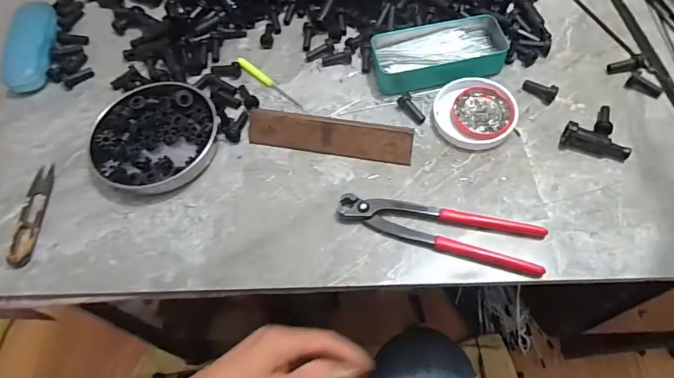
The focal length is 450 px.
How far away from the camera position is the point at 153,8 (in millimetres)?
646

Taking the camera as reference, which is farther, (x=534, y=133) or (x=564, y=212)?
(x=534, y=133)

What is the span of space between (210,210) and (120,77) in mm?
238

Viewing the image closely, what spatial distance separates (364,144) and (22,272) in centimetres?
37.3

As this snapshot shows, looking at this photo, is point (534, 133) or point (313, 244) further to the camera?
point (534, 133)

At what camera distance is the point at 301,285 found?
1.415 feet

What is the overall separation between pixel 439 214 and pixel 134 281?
1.008ft

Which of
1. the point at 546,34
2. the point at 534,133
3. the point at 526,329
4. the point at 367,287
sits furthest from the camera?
the point at 526,329

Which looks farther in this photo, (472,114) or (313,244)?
(472,114)

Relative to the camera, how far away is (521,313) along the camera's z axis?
3.577 ft

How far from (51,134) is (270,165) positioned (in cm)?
28.2

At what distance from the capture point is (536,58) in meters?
0.542

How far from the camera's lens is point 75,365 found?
1231mm

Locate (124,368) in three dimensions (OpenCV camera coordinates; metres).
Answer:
(-0.555, 0.469, 1.199)

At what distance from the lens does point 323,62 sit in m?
0.566

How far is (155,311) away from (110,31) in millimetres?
765

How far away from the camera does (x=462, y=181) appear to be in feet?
1.550

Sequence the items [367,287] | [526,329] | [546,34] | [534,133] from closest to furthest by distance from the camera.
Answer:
[367,287]
[534,133]
[546,34]
[526,329]

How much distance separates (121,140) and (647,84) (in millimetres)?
606

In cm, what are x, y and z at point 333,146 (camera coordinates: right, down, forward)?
(-0.4, -4.7, 49.8)

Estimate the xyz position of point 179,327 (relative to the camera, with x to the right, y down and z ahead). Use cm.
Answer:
(-40.2, 35.4, 116.6)

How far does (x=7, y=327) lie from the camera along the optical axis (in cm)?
124.7

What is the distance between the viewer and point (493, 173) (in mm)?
473
